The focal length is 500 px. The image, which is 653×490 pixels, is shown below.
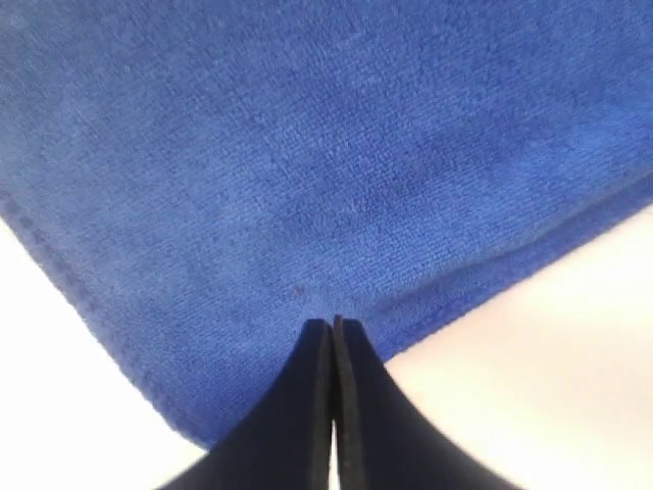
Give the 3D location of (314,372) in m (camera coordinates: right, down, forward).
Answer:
(-0.002, 0.027, 0.091)

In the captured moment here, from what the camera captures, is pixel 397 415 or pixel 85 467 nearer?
pixel 397 415

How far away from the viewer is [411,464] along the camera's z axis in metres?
0.06

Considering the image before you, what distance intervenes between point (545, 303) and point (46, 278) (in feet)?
0.48

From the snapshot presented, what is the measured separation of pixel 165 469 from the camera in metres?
0.17

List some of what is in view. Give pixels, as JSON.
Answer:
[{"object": "blue towel", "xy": [305, 153]}]

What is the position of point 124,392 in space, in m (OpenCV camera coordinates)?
(-0.063, 0.053, 0.159)

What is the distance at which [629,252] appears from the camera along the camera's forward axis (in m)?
0.15

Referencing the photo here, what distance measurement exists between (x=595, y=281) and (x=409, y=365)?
61 millimetres

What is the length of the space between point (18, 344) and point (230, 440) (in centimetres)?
11.1

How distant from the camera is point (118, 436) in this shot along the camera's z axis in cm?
16.4

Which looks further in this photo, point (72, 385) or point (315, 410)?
point (72, 385)

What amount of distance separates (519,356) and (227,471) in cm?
12.1

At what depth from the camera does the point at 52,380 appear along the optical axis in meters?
0.16

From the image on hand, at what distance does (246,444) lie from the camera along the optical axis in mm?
69

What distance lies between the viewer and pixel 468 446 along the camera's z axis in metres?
0.17

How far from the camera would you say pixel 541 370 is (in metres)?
0.16
